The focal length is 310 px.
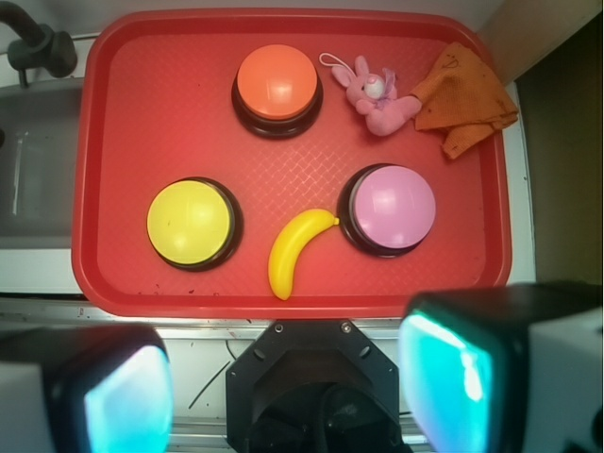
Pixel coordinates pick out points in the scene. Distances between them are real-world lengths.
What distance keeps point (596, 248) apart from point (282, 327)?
0.28 metres

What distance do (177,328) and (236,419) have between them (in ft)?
0.32

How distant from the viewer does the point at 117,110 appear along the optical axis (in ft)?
0.98

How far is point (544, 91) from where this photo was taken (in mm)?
271

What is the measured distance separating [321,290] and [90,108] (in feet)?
0.93

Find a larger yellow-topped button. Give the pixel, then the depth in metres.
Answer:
(190, 222), 0.259 metres

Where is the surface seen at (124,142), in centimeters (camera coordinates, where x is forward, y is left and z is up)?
(29.8, 15.9, 8.6)

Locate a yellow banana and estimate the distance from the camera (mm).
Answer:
(293,253), 278 mm

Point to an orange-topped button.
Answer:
(276, 84)

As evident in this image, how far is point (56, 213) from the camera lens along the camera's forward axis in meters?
0.30

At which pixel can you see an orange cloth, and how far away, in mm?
(462,94), 265 mm

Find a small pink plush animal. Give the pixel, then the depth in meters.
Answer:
(373, 94), 0.271 meters

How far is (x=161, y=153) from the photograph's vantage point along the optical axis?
0.30 metres

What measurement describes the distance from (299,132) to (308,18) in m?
0.12

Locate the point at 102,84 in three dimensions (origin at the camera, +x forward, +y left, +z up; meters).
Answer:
(0.298, 0.185, 0.147)

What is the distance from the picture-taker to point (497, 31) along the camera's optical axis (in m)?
0.27

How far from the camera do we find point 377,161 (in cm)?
30.4

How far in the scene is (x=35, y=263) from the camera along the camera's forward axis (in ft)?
0.98

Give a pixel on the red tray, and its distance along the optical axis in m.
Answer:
(142, 124), 0.300 m

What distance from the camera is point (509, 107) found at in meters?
0.26
